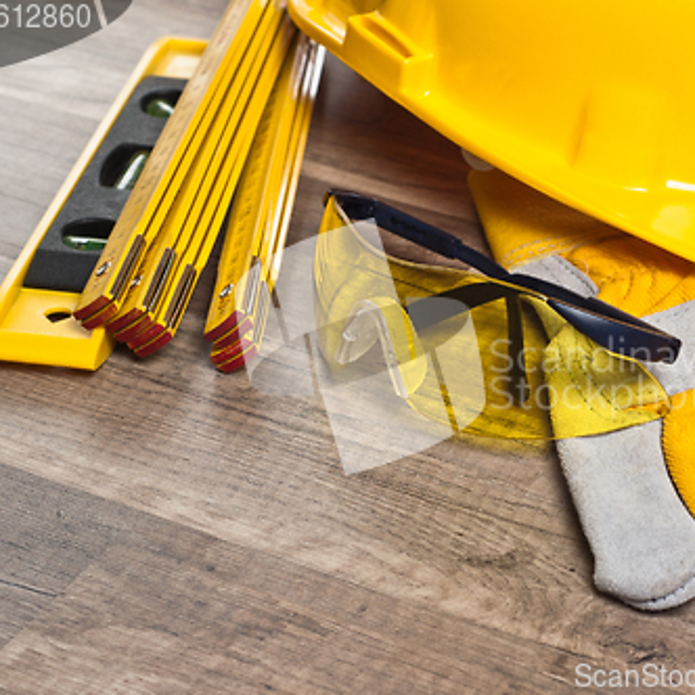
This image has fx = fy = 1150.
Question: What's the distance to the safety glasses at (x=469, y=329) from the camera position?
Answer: about 17.8 in

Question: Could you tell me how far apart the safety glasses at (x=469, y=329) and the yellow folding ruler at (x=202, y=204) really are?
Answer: about 5.1 in

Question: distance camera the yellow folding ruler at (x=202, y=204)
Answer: about 19.0 in

